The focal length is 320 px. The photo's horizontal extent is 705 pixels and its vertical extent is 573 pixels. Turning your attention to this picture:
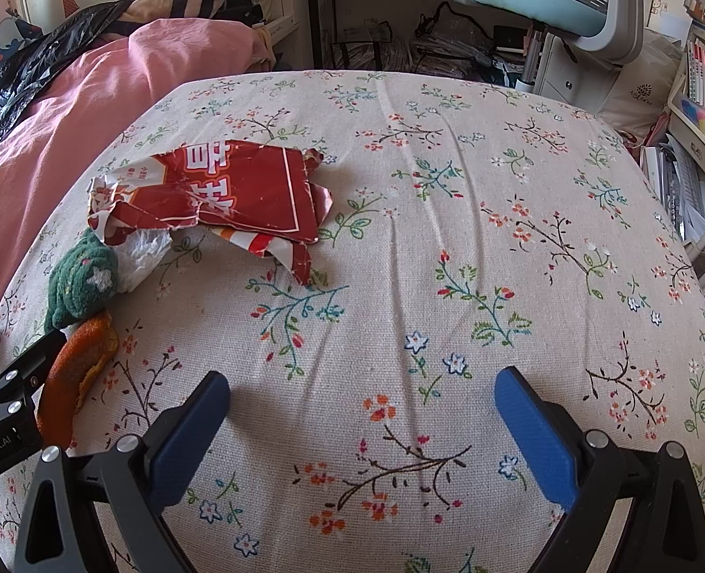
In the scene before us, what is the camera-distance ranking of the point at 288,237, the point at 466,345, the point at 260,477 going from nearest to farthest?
the point at 260,477 → the point at 466,345 → the point at 288,237

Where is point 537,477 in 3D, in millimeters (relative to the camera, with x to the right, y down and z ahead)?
(52, 55, 69)

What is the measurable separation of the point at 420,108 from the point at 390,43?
3.681ft

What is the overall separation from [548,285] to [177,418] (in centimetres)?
15.5

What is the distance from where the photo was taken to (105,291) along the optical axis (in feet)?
0.350

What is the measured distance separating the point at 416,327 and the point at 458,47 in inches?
53.71

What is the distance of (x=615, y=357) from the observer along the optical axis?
10.7 cm

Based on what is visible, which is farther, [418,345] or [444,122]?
[444,122]

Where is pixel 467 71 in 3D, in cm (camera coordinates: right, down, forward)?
(46.2, -87.5, 103.5)

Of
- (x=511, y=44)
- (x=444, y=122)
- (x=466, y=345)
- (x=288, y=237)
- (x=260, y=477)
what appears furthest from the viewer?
(x=511, y=44)

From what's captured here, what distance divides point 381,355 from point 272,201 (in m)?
0.089

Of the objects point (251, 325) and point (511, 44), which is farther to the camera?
point (511, 44)

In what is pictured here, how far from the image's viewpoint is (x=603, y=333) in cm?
11.4

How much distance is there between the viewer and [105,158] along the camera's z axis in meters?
0.211

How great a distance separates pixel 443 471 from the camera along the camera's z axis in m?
0.093

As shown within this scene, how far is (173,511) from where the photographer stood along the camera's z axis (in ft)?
0.273

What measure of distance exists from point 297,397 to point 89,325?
9.8 centimetres

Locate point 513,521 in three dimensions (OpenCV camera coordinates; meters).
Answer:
(0.055, 0.082, 0.079)

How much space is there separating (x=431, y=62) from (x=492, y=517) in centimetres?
135.7

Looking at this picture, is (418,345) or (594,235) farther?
(594,235)

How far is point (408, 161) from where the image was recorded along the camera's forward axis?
181 millimetres

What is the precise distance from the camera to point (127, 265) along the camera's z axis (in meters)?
0.121

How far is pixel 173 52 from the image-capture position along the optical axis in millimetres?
317
